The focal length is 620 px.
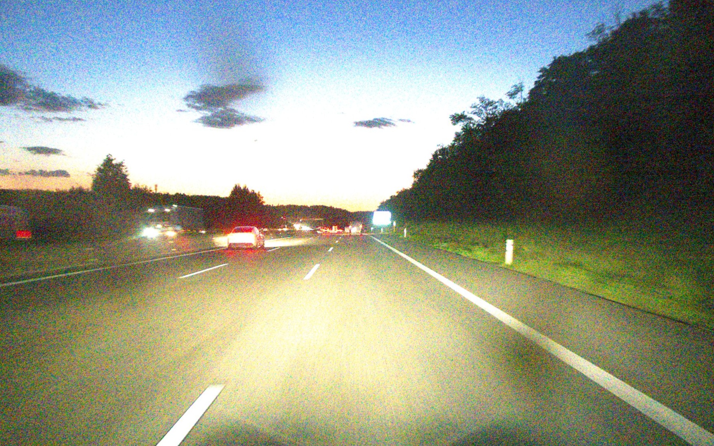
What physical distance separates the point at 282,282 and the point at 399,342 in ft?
28.2

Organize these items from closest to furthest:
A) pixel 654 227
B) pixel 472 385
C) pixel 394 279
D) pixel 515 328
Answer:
pixel 472 385 → pixel 515 328 → pixel 394 279 → pixel 654 227

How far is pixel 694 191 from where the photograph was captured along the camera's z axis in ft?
73.6

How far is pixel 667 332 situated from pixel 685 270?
8848 mm

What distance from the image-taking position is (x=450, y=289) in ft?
49.1

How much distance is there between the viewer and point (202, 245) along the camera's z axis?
39998 mm

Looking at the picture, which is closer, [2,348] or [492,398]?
[492,398]

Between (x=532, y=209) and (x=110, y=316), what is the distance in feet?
120

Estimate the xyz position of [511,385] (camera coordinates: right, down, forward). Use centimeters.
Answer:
(150, 150, 601)

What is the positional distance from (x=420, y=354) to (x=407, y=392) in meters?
1.68

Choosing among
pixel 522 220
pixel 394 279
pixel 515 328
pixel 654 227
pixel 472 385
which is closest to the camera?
pixel 472 385

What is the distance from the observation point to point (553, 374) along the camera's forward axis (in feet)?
21.3

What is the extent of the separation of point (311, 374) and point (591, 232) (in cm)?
2290

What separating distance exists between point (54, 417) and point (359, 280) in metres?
12.3

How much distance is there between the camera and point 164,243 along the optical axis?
3231cm

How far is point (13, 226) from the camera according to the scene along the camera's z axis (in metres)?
33.1

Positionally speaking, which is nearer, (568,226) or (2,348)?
(2,348)

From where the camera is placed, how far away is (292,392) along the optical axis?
5744 mm

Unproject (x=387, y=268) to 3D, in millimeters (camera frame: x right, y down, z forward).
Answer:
(1061, 1507, 21697)

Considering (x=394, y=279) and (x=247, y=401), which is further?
(x=394, y=279)

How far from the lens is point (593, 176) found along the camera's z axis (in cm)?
3289

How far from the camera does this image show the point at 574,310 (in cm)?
1148

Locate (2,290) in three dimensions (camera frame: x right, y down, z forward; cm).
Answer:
(-790, 145, 1399)
